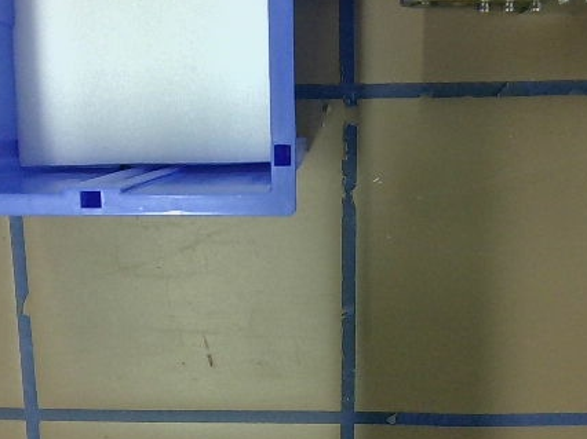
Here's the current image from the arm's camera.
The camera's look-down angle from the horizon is 80 deg.
